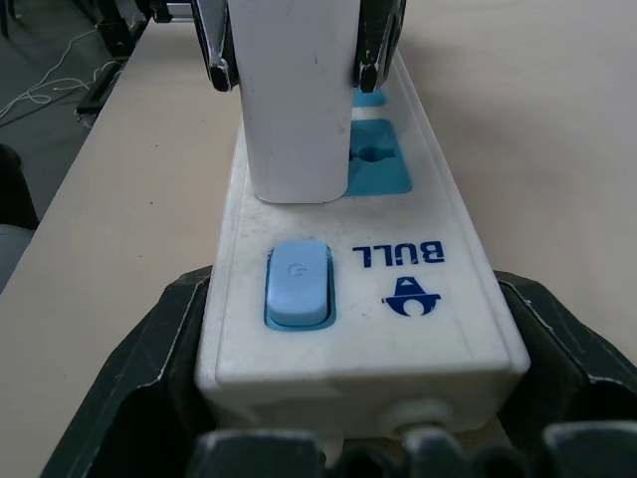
<question>Depth to the light blue switch near 297,282, please. Measure in centimeters. No need to be exact. Don't use digits.</question>
<answer>seven centimetres</answer>
<question>The point at 367,244 is how far from the camera? Measure in centimeters. No need to be exact. Don't use digits.</question>
<answer>eight centimetres</answer>
<question>Say the depth of the point at 207,412. Measure in centimeters. No need to be exact. Don't use digits.</question>
<answer>seven centimetres</answer>
<question>Give the depth of the point at 34,272 relative to the camera. Measure in centimeters. No need to be exact. Don't use digits.</question>
<answer>twelve centimetres</answer>
<question>distance from camera to the point at 481,261? Measure in centimeters. No need to be exact. Don't use digits.</question>
<answer>seven centimetres</answer>
